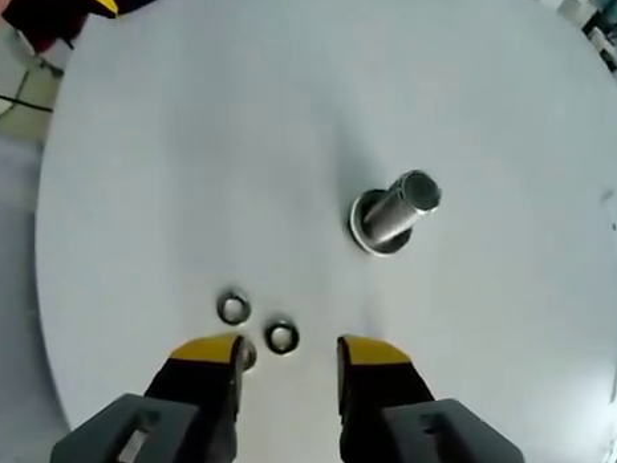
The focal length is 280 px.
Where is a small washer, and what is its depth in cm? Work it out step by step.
Position in the image: (281, 334)
Endpoints: (264, 337), (299, 337)
Apparent span = 299 - 264 = 35 px
Real span ≈ 1.9 cm
Distance = focal length · real span / apparent span = 280 · 1.9 / 35 = 15.2 cm
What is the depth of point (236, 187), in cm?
16.9
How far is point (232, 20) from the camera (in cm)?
21.4
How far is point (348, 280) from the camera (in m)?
0.153
